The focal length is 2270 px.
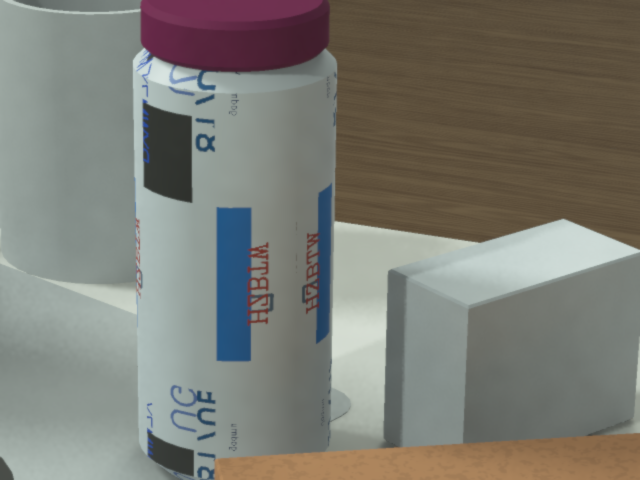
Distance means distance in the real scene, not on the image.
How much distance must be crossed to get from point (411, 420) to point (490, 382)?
0.108 ft

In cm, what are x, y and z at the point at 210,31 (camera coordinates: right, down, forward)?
(-3.1, -5.9, 64.7)

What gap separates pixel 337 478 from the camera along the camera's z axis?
0.642 meters

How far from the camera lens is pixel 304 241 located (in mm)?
676

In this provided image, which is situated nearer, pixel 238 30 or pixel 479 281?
pixel 238 30

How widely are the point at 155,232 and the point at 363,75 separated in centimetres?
311.3

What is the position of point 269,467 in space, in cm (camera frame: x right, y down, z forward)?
(-1.4, 6.5, 64.8)

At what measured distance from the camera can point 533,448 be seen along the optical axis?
662 mm

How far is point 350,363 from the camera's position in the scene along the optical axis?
79.3cm

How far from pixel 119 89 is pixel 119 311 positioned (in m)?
0.081

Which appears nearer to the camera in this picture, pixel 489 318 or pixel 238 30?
pixel 238 30

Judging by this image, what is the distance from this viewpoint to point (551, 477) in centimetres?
64.5

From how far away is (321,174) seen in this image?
2.215ft

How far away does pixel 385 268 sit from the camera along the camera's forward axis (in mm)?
876

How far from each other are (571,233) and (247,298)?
12.8cm

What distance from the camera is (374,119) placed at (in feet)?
11.676

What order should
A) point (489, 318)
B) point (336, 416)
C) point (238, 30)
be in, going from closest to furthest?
point (238, 30) < point (489, 318) < point (336, 416)
